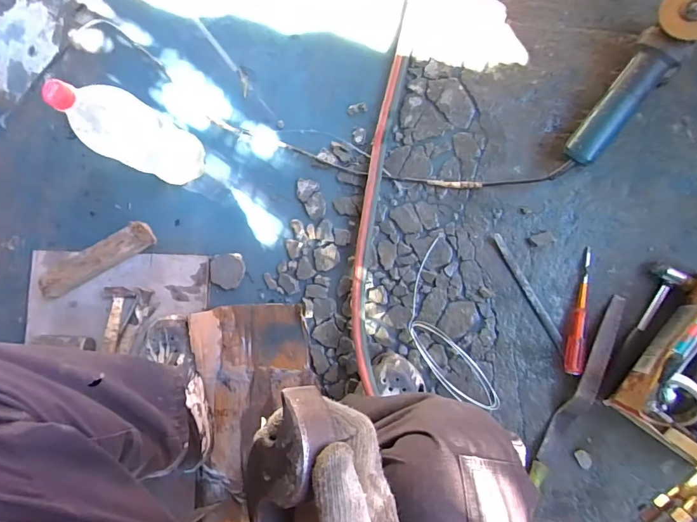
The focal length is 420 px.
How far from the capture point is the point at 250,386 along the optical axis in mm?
742

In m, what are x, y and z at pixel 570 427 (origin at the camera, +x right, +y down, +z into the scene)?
(0.357, 0.269, 0.676)

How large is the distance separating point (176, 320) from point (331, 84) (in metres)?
0.498

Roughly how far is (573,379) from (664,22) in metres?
0.545

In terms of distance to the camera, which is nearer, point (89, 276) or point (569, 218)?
point (569, 218)

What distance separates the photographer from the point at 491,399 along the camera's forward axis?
681mm

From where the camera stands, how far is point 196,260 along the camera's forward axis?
0.770m

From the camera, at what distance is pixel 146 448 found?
0.578 meters

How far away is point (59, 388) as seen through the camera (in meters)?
0.430

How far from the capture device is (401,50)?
2.446ft

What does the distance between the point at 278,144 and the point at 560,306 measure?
22.06 inches

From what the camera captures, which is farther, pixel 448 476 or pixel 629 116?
pixel 629 116

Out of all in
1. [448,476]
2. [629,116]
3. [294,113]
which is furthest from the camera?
[294,113]

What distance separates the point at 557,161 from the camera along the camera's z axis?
0.688 m

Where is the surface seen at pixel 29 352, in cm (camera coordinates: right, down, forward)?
(-33.2, 9.5, 44.5)

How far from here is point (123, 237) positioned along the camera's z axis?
756mm

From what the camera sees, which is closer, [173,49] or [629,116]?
[629,116]

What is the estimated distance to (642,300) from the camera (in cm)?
65.5

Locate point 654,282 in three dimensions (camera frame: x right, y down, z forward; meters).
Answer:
(0.480, 0.034, 0.660)

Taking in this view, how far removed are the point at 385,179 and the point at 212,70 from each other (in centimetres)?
39.8

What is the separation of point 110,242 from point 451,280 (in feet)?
1.965

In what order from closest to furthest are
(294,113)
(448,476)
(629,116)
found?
(448,476) < (629,116) < (294,113)

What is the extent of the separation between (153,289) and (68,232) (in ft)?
0.750
